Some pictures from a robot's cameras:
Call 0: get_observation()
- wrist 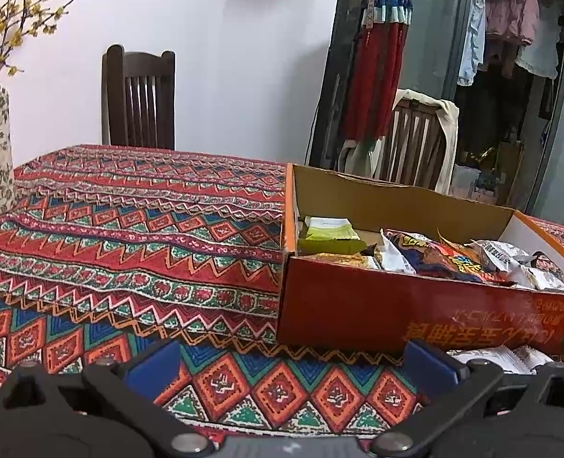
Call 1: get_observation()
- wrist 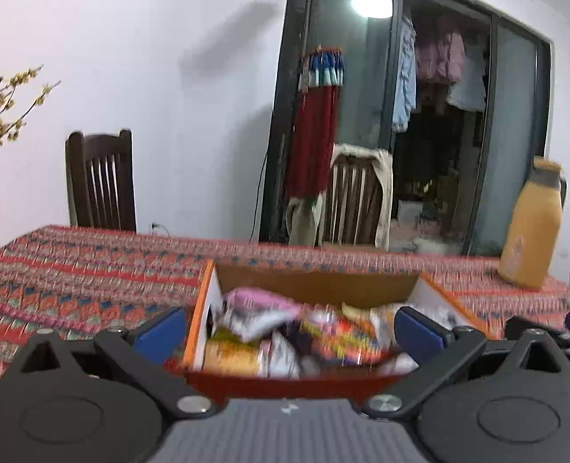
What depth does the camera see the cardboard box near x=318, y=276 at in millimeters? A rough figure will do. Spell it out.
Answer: Four hundred sixty-five millimetres.
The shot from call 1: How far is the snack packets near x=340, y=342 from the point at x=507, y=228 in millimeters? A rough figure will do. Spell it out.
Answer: Two thousand seven hundred forty-three millimetres.
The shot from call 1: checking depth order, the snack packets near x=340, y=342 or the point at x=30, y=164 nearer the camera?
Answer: The snack packets near x=340, y=342.
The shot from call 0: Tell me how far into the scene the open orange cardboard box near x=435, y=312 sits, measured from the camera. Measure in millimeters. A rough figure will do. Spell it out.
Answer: Two hundred fifteen millimetres.
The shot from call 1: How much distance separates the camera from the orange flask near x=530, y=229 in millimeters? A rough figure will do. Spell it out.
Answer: Six hundred ten millimetres.
